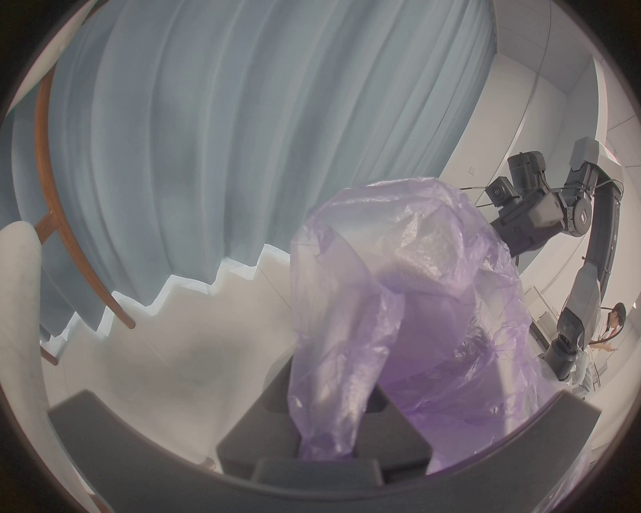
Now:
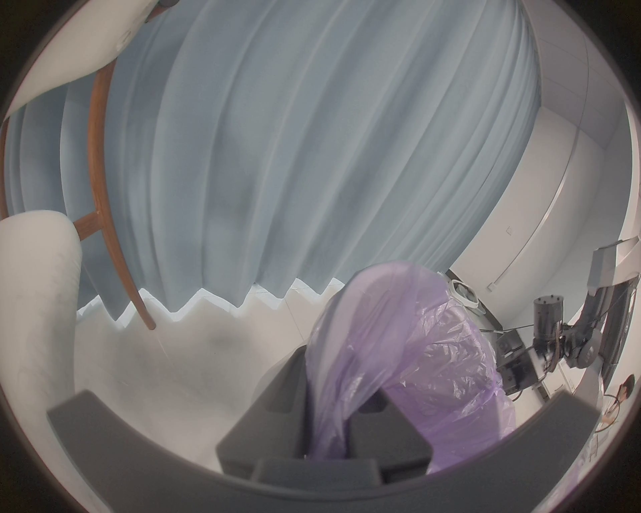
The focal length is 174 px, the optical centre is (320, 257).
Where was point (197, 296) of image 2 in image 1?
[169, 283]
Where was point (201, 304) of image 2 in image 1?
[175, 291]
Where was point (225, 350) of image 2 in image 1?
[208, 329]
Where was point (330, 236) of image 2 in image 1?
[290, 192]
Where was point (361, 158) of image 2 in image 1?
[306, 105]
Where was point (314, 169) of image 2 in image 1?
[257, 121]
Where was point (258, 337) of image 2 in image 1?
[239, 308]
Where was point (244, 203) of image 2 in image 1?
[190, 168]
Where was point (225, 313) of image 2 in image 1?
[201, 294]
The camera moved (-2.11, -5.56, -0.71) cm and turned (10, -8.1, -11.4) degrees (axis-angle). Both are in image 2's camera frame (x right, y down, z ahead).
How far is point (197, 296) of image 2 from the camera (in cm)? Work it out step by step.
In image 1: (169, 283)
Lens distortion: too large to triangulate
Depth ≈ 52.6 cm
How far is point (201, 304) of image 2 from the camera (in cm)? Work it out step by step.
In image 1: (175, 291)
Lens distortion: too large to triangulate
Depth ≈ 51.5 cm
